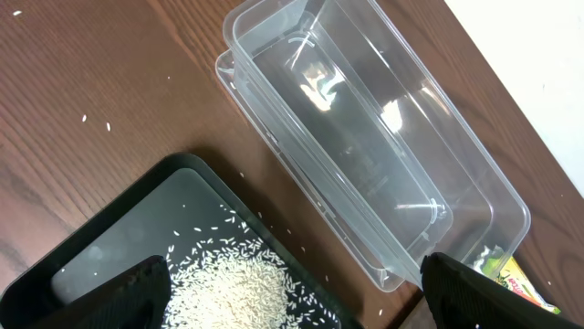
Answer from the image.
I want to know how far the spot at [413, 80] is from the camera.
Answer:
28.5 cm
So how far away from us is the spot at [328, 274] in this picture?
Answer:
32.9 cm
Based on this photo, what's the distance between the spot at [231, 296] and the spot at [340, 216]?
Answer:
14.3 cm
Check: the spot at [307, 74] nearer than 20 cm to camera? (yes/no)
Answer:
no
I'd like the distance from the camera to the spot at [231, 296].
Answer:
29.5 cm
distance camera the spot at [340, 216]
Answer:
33.6 cm
